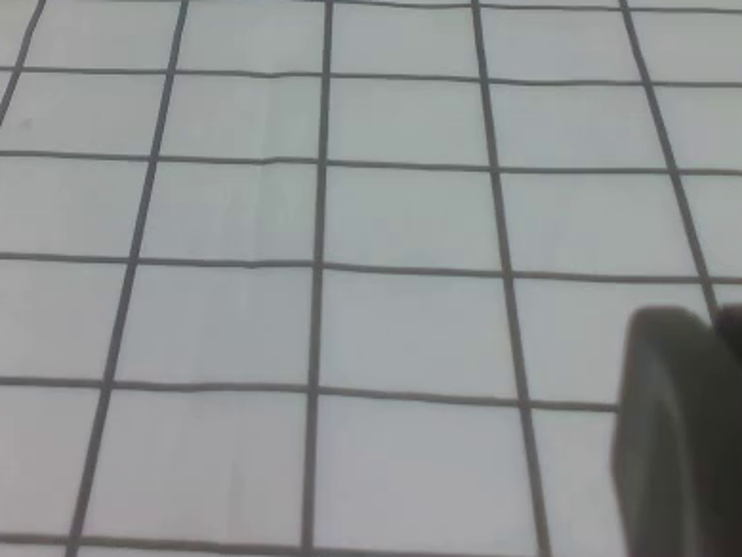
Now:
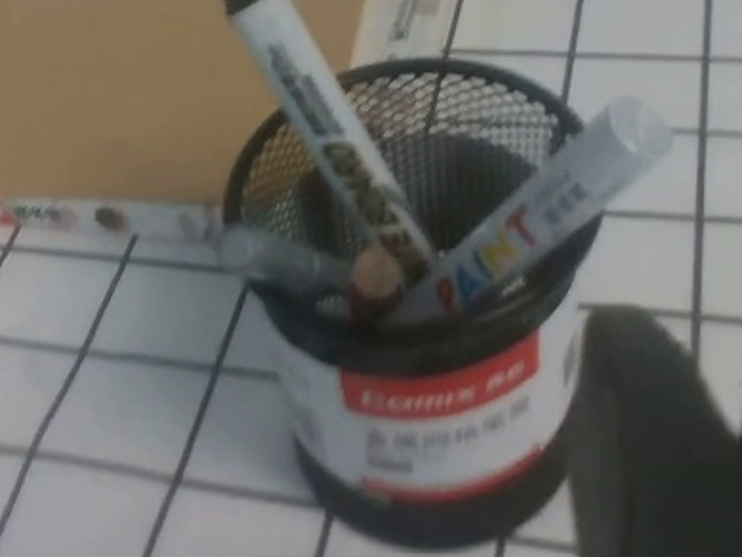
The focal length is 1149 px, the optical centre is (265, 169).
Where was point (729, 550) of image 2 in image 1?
on the gripper
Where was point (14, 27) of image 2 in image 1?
out of view
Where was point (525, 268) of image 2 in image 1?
out of view
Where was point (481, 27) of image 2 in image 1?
out of view
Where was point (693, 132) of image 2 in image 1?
out of view
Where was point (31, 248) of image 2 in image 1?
out of view
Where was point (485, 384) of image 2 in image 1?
out of view
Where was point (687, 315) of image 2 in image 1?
out of view
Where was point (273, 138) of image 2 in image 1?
out of view
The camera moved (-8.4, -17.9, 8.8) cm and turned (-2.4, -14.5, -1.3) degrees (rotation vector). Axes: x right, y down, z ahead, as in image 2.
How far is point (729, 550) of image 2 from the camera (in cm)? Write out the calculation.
Match in image 1: it moves with the camera, so can't triangulate
Depth by eye ≈ 6.7 cm
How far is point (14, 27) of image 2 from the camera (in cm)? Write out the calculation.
Match in image 1: out of view, so can't triangulate
Depth by eye ≈ 48.5 cm
